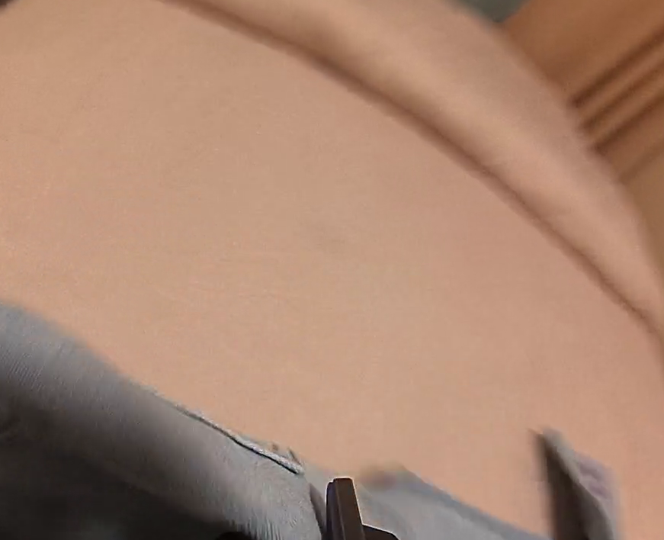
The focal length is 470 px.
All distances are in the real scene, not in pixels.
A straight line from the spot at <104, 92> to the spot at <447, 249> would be 345mm long.
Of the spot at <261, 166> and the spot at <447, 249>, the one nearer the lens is the spot at <261, 166>.
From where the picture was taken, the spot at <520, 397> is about 405mm away.
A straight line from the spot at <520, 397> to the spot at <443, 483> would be 157mm long.
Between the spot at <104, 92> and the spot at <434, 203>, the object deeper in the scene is the spot at <434, 203>.
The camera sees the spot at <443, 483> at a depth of 290mm.
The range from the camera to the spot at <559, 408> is 443mm.
